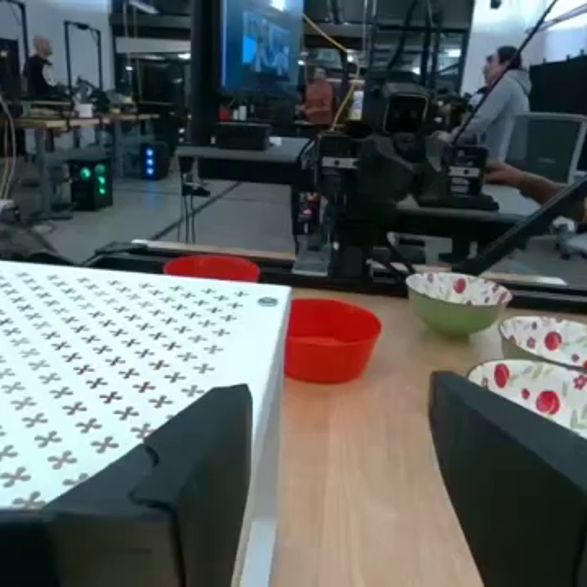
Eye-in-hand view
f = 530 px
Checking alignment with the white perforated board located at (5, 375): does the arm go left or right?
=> left
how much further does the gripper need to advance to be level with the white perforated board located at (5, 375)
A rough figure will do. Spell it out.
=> six centimetres
